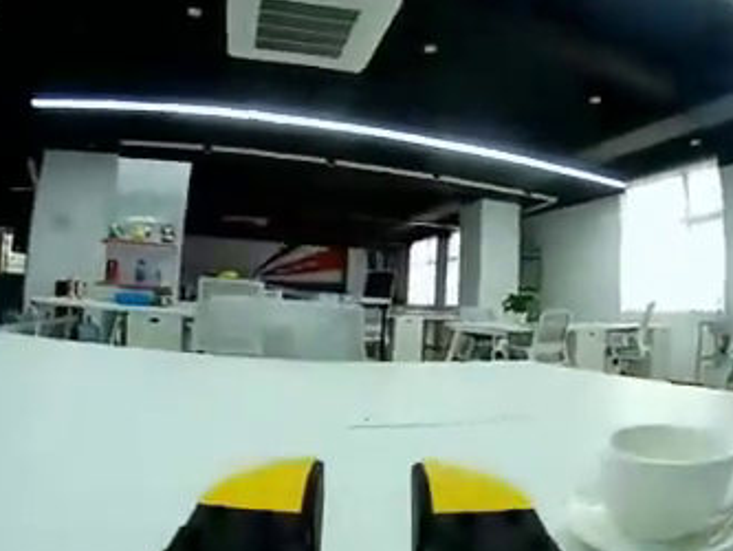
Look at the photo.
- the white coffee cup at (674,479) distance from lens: 0.2 m
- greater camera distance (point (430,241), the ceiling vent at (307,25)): Point (430,241)
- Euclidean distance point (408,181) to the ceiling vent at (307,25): 3.4 m
